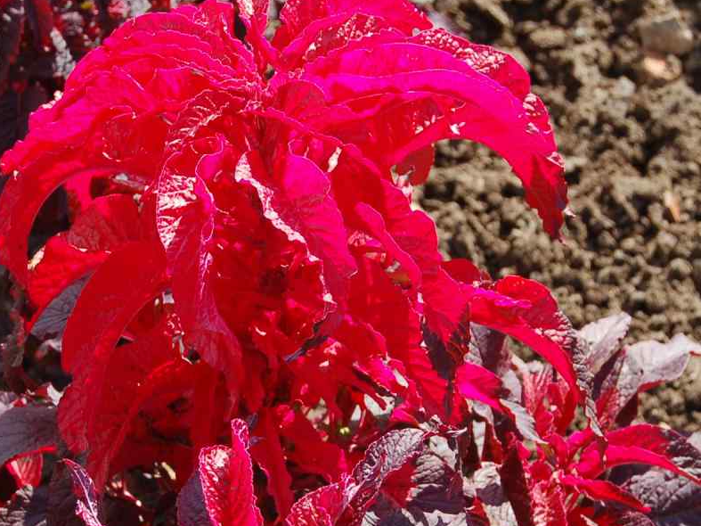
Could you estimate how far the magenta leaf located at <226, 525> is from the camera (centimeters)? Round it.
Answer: 86
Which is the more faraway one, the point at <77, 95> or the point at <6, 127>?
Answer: point at <6, 127>
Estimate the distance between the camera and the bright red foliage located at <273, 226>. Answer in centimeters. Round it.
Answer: 85
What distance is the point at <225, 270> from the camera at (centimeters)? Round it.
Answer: 89
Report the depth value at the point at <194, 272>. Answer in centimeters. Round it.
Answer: 81
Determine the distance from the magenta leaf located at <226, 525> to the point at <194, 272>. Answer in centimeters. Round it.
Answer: 13
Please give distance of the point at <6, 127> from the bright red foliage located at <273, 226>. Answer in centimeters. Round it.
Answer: 51
